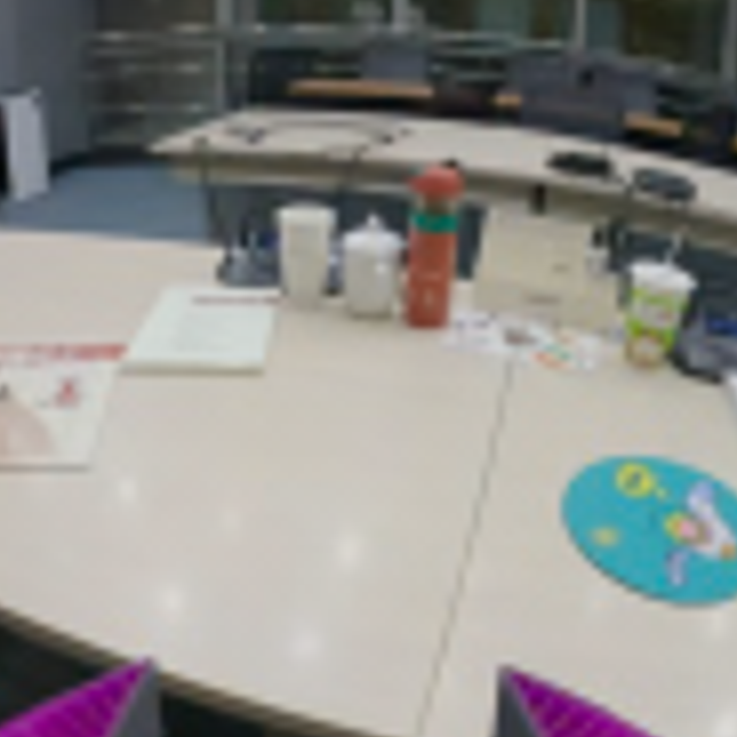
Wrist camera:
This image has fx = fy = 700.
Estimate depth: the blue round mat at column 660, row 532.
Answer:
approx. 62.6 cm
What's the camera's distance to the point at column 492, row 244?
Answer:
approx. 109.2 cm
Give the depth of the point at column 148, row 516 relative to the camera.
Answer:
approx. 61.5 cm
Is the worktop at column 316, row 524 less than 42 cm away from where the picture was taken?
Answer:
no
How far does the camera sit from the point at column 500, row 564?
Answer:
approx. 58.6 cm
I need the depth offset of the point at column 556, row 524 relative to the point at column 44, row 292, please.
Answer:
approx. -43.6 cm
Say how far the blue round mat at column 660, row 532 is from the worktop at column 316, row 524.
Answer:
approx. 33.2 cm
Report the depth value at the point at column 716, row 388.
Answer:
approx. 89.4 cm
